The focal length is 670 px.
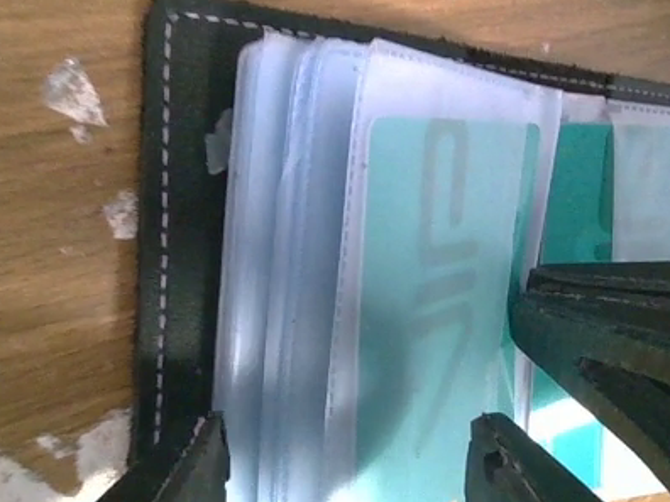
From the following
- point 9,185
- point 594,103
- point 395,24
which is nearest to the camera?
point 9,185

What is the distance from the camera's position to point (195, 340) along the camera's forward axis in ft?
0.33

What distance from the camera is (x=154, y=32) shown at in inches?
3.57

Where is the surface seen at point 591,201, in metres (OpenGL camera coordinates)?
(0.054, 0.010, -0.139)

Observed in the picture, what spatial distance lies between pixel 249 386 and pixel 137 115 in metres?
0.04

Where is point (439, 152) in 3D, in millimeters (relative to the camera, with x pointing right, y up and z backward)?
(17, 16, -105)

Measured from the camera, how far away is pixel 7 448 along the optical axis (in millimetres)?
93

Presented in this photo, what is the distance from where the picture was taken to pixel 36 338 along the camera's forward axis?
0.302 feet

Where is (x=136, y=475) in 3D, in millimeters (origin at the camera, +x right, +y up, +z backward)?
(-22, -25, -75)

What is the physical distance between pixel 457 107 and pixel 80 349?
0.07m

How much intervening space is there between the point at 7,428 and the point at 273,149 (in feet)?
0.17

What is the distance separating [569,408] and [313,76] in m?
0.10

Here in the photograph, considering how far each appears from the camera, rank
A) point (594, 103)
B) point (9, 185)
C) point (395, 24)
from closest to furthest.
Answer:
point (9, 185) < point (395, 24) < point (594, 103)

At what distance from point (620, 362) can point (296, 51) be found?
76 millimetres

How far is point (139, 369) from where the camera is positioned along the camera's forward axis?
98mm

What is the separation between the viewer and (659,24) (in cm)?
15.5

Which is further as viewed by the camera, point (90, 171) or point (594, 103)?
point (594, 103)

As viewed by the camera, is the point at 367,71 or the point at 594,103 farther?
the point at 594,103

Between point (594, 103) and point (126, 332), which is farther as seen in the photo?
point (594, 103)

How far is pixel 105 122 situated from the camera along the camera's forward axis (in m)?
0.09

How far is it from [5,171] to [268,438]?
5.3 cm

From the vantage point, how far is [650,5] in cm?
15.2

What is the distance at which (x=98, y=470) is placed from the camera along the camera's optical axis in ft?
0.33
